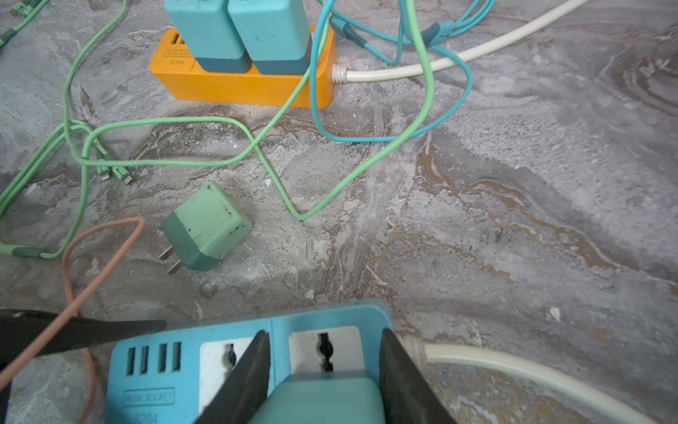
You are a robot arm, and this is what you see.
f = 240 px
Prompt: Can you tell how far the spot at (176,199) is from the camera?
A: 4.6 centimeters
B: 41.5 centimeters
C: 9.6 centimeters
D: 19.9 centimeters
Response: D

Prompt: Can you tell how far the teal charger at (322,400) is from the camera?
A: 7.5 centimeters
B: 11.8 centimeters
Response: A

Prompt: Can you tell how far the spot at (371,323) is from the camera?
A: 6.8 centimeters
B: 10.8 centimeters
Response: B

